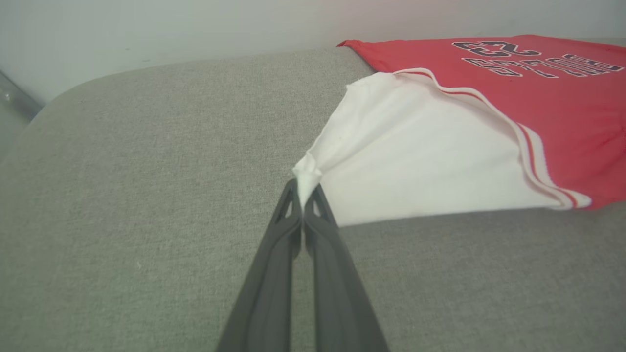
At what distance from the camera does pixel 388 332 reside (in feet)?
0.450

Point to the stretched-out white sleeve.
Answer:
[415,161]

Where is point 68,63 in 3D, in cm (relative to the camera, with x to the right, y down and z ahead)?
(-50.4, -21.6, 46.5)

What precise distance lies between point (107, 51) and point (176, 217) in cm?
49.9

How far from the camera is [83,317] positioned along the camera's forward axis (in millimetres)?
144

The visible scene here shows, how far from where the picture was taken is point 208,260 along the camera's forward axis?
0.527 ft

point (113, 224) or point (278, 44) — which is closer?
point (113, 224)

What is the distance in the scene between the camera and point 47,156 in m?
0.227

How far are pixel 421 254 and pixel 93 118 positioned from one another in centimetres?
35.2

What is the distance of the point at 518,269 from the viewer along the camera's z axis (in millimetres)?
153

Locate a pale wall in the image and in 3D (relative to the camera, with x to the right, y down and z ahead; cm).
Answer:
[171, 24], at (-26.4, -27.1, 43.7)

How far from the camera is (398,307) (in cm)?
14.4

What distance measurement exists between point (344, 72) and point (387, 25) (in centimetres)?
29.6

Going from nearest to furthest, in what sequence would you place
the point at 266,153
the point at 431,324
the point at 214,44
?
the point at 431,324, the point at 266,153, the point at 214,44

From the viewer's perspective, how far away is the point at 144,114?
0.253 m

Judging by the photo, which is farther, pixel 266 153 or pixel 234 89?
pixel 234 89

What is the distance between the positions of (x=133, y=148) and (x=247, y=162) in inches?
4.58

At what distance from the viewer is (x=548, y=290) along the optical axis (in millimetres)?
146

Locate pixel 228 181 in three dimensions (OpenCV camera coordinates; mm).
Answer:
(-68, 11, 195)
